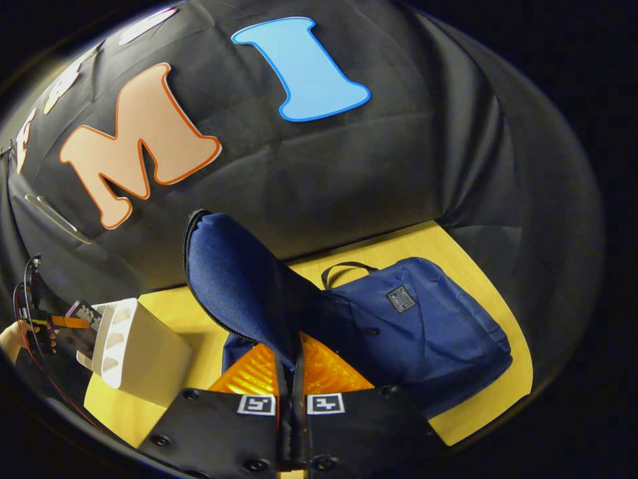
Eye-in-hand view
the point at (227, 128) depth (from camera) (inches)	11.2
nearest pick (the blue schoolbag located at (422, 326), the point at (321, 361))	point at (321, 361)
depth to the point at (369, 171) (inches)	14.9
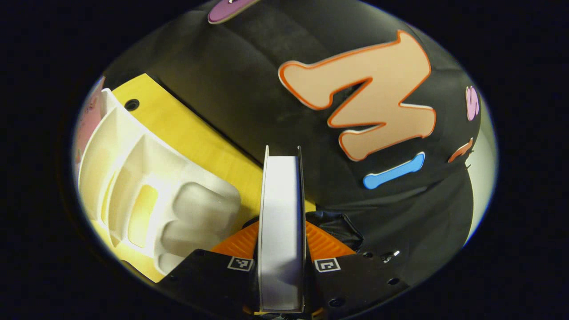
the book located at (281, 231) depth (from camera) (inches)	3.7
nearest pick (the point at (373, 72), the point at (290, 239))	point at (290, 239)
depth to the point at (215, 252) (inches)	2.6
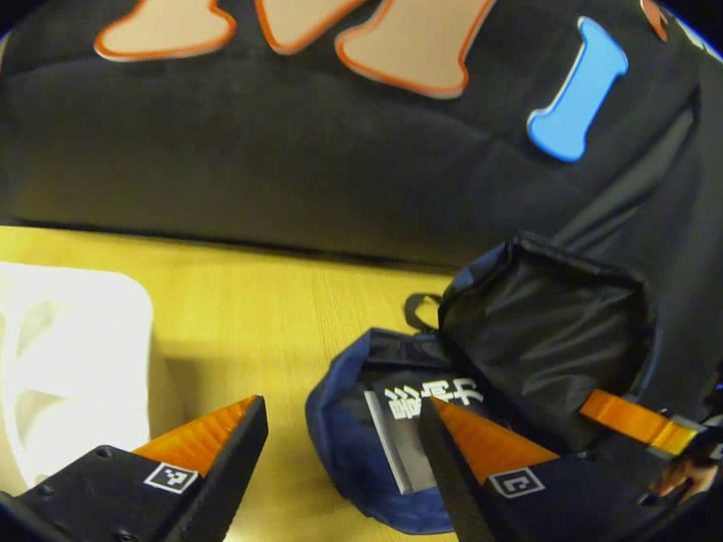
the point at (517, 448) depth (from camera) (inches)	3.4
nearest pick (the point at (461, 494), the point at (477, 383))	point at (461, 494)
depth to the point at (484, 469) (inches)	3.0
